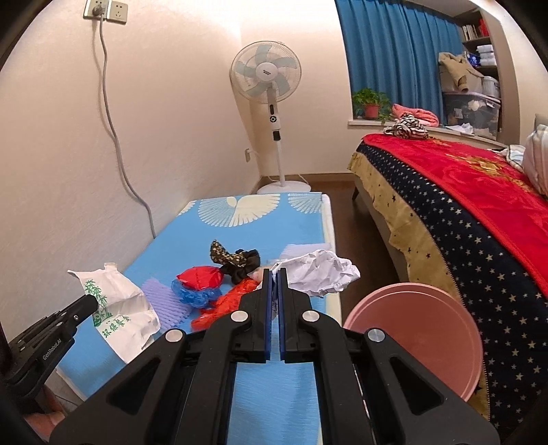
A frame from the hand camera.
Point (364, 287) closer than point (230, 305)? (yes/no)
No.
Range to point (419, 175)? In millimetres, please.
Roughly 438 mm.
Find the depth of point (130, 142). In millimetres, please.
Roughly 421 mm.
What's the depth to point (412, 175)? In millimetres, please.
Roughly 467 mm.
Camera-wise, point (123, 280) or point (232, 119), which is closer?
Point (123, 280).
